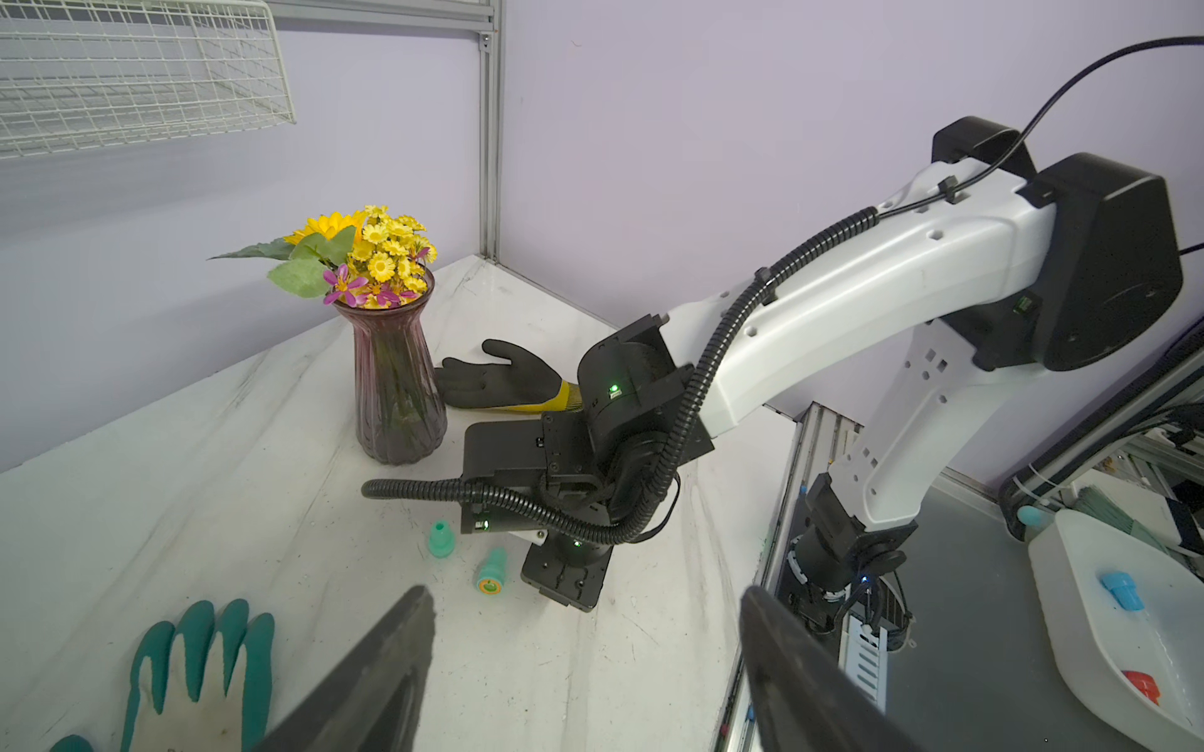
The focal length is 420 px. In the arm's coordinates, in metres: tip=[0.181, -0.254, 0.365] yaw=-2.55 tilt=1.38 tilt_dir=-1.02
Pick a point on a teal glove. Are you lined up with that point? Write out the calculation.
Teal glove: pixel (202, 664)
Spot straight below the gripper: below the picture
Error right in the picture ≈ -0.257 m
Error up in the picture ≈ 0.087 m
Picture right, in the arm's axes = (cos(yaw), sin(yaw)) = (cos(-2.55), sin(-2.55)) = (-0.830, -0.558)
Picture up, in the arm's axes = (-sin(yaw), cos(yaw)) = (0.558, -0.830)
Move = error right * picture right + error up * picture up = -0.257 * (-0.830, -0.558) + 0.087 * (0.558, -0.830) = (0.262, 0.071) m
Goal = tip + move = (0.181, -0.254) + (0.262, 0.071) = (0.443, -0.183) m
Length of the move = sqrt(0.262^2 + 0.071^2) = 0.271 m
Lined up (within 0.02 m)? 0.271 >= 0.02, so no
